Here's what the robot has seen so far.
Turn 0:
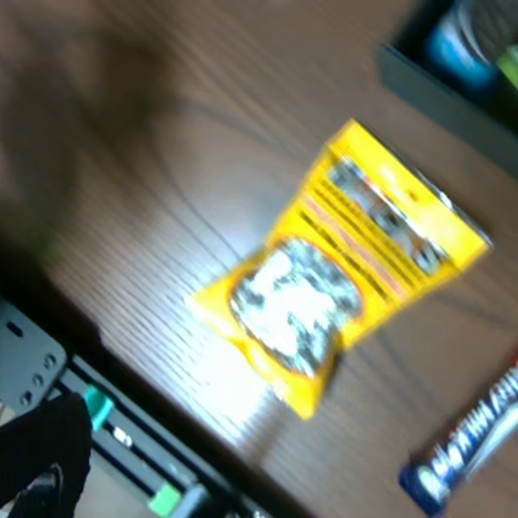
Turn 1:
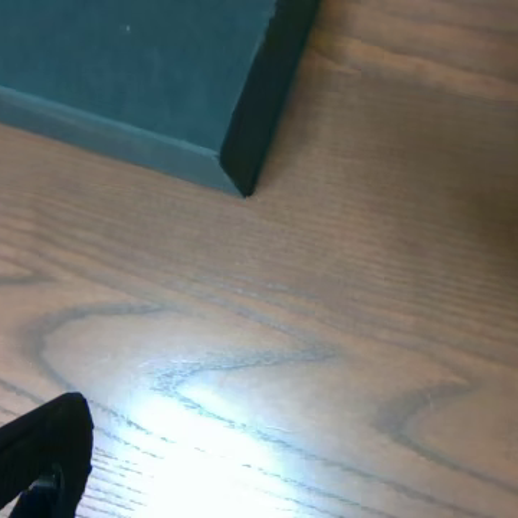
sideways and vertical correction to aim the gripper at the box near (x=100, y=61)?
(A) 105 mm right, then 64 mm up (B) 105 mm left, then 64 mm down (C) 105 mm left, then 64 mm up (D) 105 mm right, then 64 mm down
C
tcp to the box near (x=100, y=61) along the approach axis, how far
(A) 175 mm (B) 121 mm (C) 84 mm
A
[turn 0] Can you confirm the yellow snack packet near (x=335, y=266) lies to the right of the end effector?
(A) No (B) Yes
B
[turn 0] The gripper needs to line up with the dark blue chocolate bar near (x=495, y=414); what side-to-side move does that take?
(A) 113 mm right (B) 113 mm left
A
